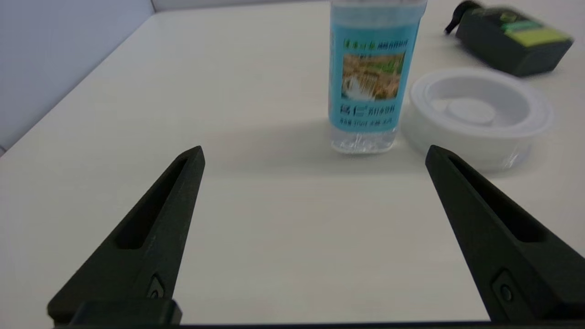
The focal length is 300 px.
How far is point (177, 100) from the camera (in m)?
0.335
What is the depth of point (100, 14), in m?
0.431
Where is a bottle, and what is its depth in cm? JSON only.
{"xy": [374, 24], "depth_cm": 17.8}
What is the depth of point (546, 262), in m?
0.068
